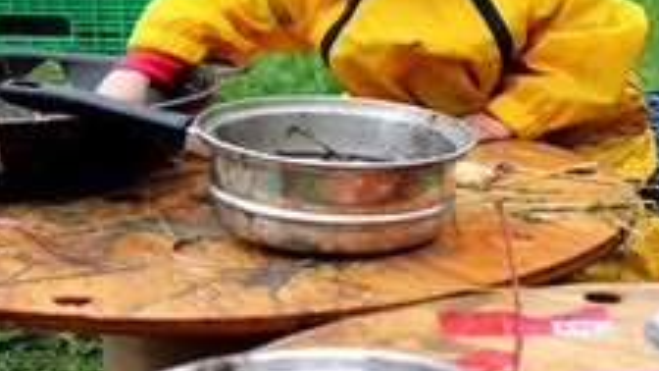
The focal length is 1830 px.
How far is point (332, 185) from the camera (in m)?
2.238
